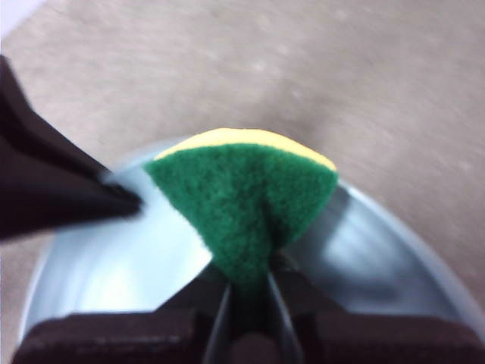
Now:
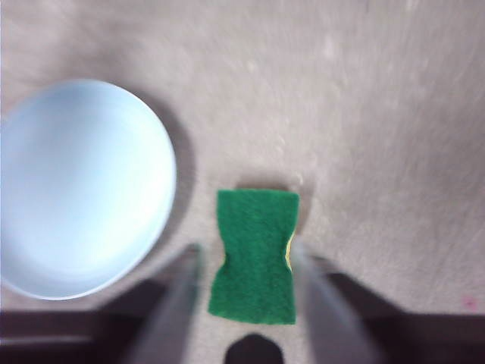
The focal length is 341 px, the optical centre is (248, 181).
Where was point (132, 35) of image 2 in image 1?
[334, 108]
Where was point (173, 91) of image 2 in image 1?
[371, 170]
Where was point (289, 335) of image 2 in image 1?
out of view
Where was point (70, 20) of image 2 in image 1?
[274, 83]
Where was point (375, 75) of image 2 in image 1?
out of view
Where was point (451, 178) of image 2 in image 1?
out of view
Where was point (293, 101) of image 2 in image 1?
out of view
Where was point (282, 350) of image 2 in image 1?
out of view
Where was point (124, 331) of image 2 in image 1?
on the gripper
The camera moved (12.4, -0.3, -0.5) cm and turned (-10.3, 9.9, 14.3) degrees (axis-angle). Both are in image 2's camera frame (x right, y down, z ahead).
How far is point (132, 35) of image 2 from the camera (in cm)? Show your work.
Match in image 1: (334, 108)
Lens distortion: small
Without the rotation = (334, 108) rotated by (10.3, -9.9, -14.3) degrees = (248, 31)
Shift in x = 248 - 132 = 116 px
Pixels from centre = 248 - 248 = 0 px
Depth = (focal length · move right - pixels from centre · move ahead) / shift = (341 · 12.4 - 0 · (-0.5)) / 116 = (4228.4 - 0) / 116 = 4228.4 / 116 = 36.5 cm
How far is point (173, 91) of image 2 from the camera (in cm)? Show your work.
Match in image 1: (371, 170)
Lens distortion: small
Without the rotation = (371, 170) rotated by (10.3, -9.9, -14.3) degrees = (297, 87)
Shift in x = 297 - 173 = 124 px
Pixels from centre = 297 - 248 = 49 px
Depth = (focal length · move right - pixels from centre · move ahead) / shift = (341 · 12.4 - 49 · (-0.5)) / 124 = (4228.4 - (-24.5)) / 124 = 4252.9 / 124 = 34.3 cm
